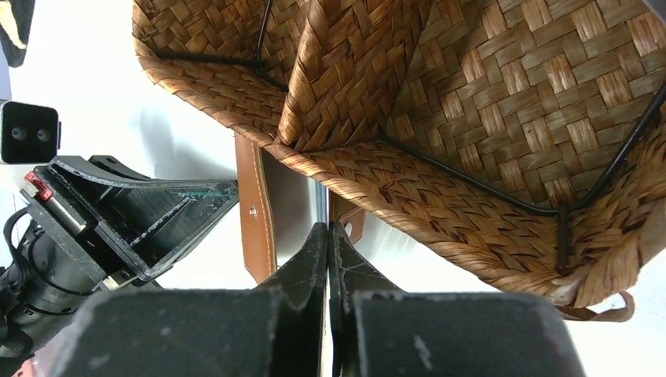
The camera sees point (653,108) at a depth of 11 cm.
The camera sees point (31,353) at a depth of 25 cm.
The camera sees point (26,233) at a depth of 23 cm.
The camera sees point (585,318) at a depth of 7 cm.
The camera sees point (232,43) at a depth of 19 cm.
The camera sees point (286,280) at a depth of 8 cm.
